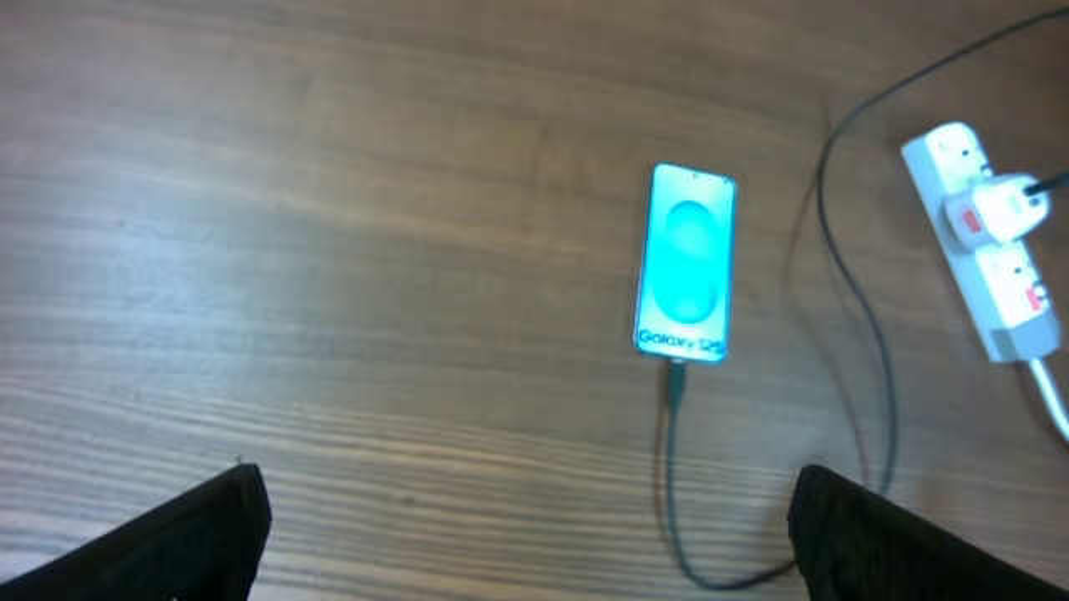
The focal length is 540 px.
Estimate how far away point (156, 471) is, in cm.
31.3
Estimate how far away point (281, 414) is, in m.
0.332
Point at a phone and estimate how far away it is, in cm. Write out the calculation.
Location: (685, 277)
Edge pixels: (679, 358), (694, 171)
Span in pixels = √((694 − 679)² + (358 − 171)²) = 188 px
True span ≈ 14.4 cm
Depth = focal length × true span / span in pixels = 540 × 14.4 / 188 = 41.4 cm
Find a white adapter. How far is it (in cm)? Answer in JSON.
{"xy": [981, 209], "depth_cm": 41.6}
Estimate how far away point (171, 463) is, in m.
0.315
